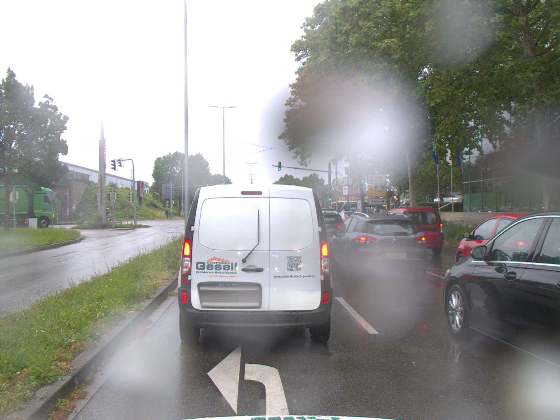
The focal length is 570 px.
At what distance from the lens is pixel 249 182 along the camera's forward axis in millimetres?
6055

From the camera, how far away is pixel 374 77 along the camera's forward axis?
17.0 meters

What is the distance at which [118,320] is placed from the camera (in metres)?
6.82

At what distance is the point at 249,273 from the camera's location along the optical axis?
5954mm

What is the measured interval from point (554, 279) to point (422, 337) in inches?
285

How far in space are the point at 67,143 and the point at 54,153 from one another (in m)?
1.20

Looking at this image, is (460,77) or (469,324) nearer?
(469,324)

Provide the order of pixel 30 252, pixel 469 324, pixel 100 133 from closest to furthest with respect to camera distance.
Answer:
1. pixel 469 324
2. pixel 30 252
3. pixel 100 133

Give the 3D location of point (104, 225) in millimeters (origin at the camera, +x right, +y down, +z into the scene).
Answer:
(-16088, 1397, 51384)

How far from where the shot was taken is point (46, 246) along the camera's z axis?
26.2m

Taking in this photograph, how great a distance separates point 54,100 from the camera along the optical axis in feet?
102

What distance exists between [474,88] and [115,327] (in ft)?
59.0

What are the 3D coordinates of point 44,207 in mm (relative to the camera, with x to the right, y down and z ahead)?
(-21998, -260, 52239)

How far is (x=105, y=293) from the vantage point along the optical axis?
823 cm

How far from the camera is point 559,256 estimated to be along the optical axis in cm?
541

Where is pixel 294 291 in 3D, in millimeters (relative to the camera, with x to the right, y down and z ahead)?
(157, 828, 6032)

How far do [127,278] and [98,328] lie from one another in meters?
3.18

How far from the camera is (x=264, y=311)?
5971mm

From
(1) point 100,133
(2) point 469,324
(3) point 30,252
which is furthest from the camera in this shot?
(1) point 100,133

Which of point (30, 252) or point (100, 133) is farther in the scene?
point (100, 133)

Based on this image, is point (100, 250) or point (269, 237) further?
point (100, 250)

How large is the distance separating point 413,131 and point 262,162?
1160 inches

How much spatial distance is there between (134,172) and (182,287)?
50.1 metres
